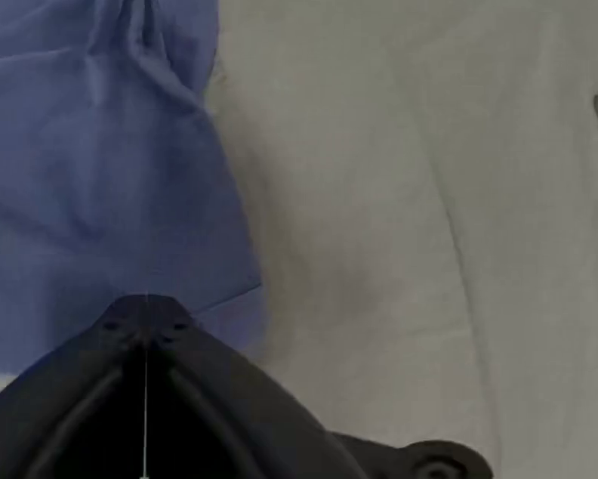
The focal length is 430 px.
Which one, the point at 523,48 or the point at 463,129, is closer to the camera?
the point at 463,129

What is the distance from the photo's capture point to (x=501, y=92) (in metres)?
0.238

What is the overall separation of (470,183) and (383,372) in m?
0.099

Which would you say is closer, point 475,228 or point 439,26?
point 475,228

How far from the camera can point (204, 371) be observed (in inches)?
3.24

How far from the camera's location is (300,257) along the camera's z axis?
18.0cm

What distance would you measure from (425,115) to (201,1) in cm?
14.2

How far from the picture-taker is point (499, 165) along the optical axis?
21.9 centimetres

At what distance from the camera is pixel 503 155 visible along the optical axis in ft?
0.728

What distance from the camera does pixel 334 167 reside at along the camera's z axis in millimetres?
197

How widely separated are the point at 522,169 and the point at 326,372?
14.7 centimetres

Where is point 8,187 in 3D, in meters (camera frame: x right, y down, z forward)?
(-0.130, -0.018, 0.164)

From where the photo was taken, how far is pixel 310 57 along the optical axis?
21.6 cm

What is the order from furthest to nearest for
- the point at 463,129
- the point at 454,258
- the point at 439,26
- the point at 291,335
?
1. the point at 439,26
2. the point at 463,129
3. the point at 454,258
4. the point at 291,335

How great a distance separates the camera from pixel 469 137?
0.722 feet

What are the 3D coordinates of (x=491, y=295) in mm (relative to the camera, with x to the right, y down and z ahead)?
(89, 30, 194)

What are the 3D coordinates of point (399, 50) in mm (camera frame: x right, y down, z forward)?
(63, -102, 231)

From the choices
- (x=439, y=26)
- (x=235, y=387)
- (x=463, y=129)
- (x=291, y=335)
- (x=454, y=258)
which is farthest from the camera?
(x=439, y=26)

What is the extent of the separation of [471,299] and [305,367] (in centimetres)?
8.0

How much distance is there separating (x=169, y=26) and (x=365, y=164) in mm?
127

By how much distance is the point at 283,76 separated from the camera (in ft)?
0.682

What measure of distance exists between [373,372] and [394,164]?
93 mm
